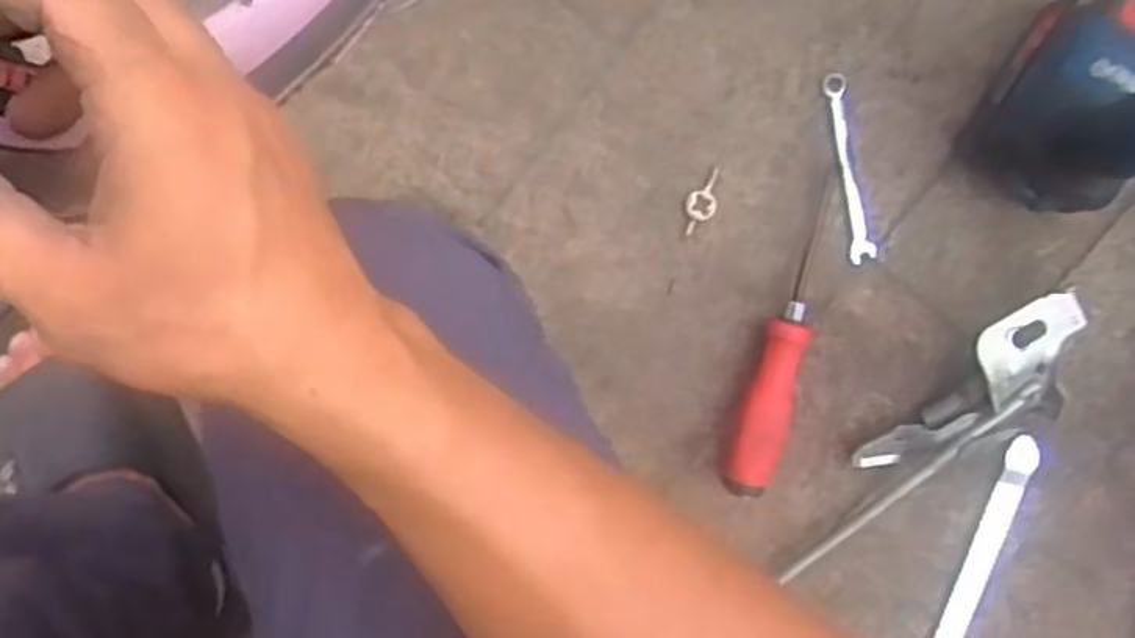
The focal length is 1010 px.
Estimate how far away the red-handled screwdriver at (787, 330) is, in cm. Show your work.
Edge pixels: (834, 172), (728, 489)
Real size across the view ≈ 20.6 cm
Size in pixels = √((834 - 728)² + (489 - 172)²) = 334 px
Distance = focal length · real size / size in pixels = 1010 · 20.6 / 334 = 62.3 cm
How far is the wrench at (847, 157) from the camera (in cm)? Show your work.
Edge pixels: (834, 72), (864, 262)
Real size across the view ≈ 11.7 cm
Size in pixels = √((864 - 834)² + (262 - 72)²) = 192 px
Distance = focal length · real size / size in pixels = 1010 · 11.7 / 192 = 61.5 cm
